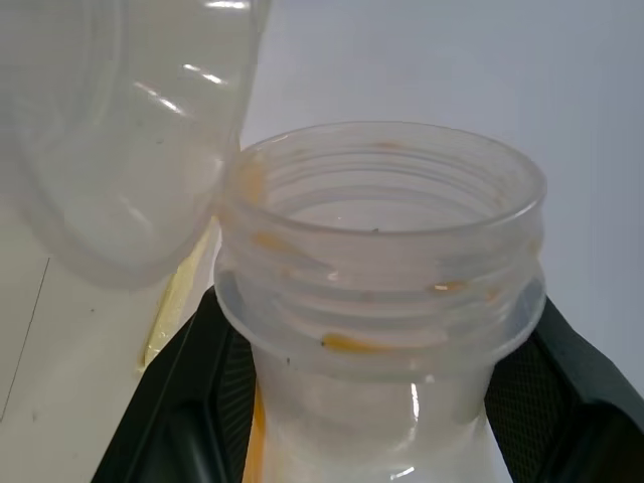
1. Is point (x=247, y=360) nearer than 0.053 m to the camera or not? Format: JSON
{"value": false}
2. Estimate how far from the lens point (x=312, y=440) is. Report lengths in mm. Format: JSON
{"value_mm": 79}
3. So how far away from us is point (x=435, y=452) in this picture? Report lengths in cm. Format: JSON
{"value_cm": 8.1}
